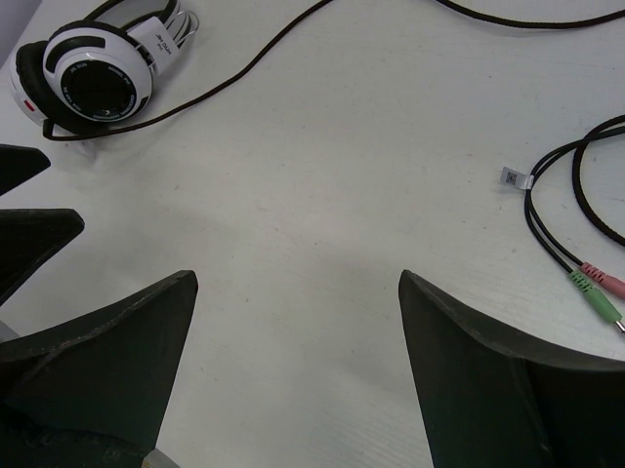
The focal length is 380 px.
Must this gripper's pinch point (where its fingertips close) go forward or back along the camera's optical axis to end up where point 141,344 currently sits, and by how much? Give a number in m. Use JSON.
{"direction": "back", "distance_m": 0.047}

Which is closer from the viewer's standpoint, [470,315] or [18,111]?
[470,315]

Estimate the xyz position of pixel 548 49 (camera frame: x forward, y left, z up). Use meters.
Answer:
(0.283, -0.177, 0.143)

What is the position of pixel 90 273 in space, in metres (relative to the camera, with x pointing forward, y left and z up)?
(0.385, 0.226, -0.034)

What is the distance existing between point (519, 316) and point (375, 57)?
0.245 metres

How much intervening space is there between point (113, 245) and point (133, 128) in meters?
0.133

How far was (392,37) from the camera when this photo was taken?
0.338 meters

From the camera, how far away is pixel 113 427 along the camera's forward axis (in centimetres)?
8.9

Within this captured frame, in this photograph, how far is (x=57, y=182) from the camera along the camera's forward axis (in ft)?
1.477

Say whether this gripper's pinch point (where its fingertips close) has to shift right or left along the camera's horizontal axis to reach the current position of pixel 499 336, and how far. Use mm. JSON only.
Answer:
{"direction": "right", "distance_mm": 48}

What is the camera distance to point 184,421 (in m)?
0.298

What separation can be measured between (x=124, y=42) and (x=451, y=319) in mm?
408

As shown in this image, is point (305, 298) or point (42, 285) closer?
point (305, 298)

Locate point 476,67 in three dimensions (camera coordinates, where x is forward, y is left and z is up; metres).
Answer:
(0.300, -0.129, 0.137)

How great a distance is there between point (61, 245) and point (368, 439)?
21.5 centimetres

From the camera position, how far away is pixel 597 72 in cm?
26.6

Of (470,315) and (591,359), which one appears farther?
(470,315)

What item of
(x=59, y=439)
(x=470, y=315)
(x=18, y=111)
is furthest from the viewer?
(x=18, y=111)

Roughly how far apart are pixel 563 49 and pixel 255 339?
0.318 metres

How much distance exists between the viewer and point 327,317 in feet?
0.926

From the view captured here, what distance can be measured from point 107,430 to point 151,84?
1.322 ft

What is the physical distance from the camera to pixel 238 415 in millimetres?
284

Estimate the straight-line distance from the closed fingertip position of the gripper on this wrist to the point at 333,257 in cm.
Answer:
14.7

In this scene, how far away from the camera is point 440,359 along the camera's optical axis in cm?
10.5

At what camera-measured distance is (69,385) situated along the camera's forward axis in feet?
0.240

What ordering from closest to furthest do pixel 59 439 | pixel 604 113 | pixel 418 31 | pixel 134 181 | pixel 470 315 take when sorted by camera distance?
1. pixel 59 439
2. pixel 470 315
3. pixel 604 113
4. pixel 418 31
5. pixel 134 181

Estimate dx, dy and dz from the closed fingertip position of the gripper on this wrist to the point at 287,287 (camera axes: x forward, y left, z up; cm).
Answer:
(15.2, 1.4, -2.1)
